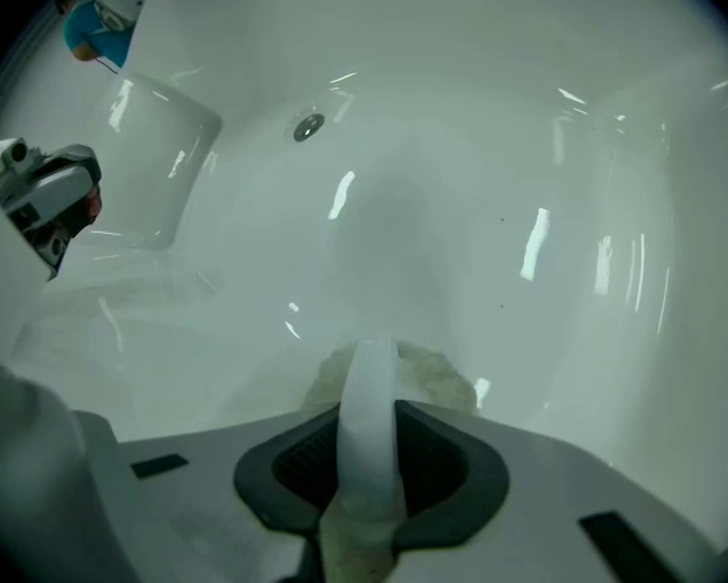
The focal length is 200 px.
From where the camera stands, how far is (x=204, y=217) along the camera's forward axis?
15.17 inches

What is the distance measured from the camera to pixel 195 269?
1.193 feet

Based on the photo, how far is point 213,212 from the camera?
37.0cm

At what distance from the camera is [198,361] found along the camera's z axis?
323 mm

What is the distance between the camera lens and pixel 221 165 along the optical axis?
40.1 centimetres
